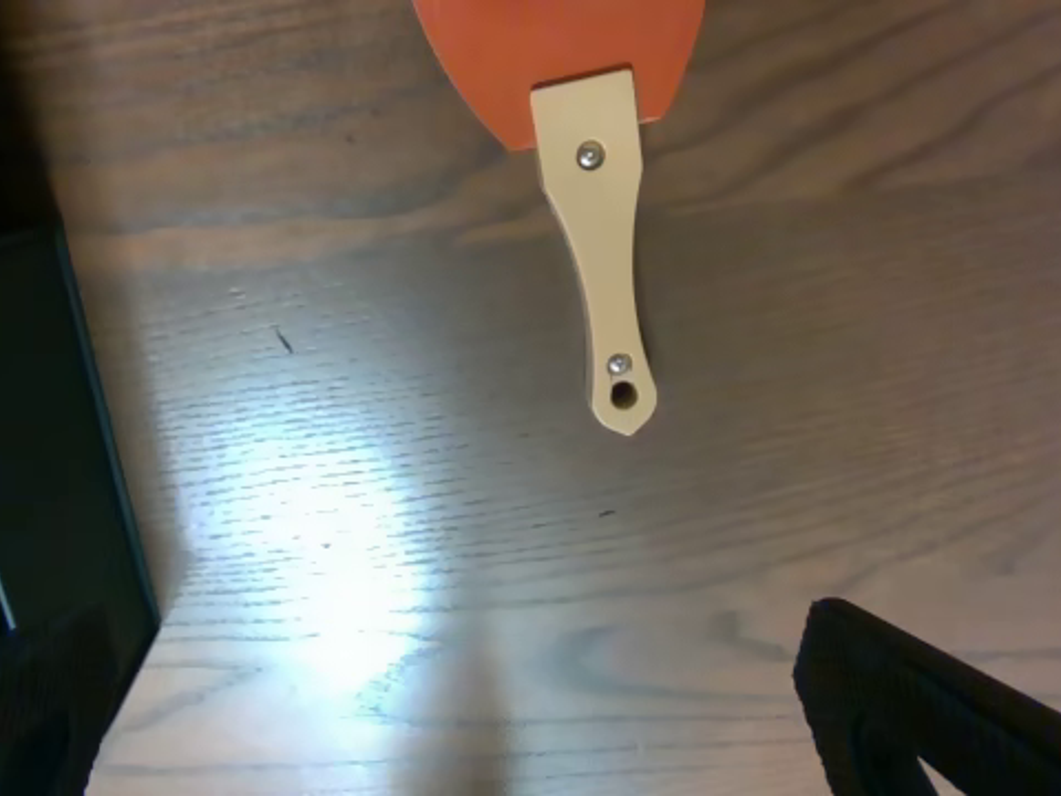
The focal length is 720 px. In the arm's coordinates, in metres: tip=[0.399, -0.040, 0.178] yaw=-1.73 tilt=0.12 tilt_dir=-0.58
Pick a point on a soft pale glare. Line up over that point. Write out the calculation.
Soft pale glare: pixel (348, 551)
Where the gripper would land: (430, 328)
Gap right in the picture ≈ -0.036 m
Gap up in the picture ≈ -0.099 m
Picture right, in the arm's axes = (cos(yaw), sin(yaw)) = (cos(-1.73), sin(-1.73)) = (-0.159, -0.987)
Picture up, in the arm's axes = (-sin(yaw), cos(yaw)) = (0.987, -0.159)
Move = gap right × picture right + gap up × picture up = -0.036 × (-0.159, -0.987) + (-0.099) × (0.987, -0.159) = (-0.092, 0.051) m
Goal = tip + move = (0.399, -0.040) + (-0.092, 0.051) = (0.307, 0.011) m
Distance to move = √((-0.092)² + 0.051²) = 0.105 m
Lined up already (within 0.02 m)? 0.105 ≥ 0.02, so no
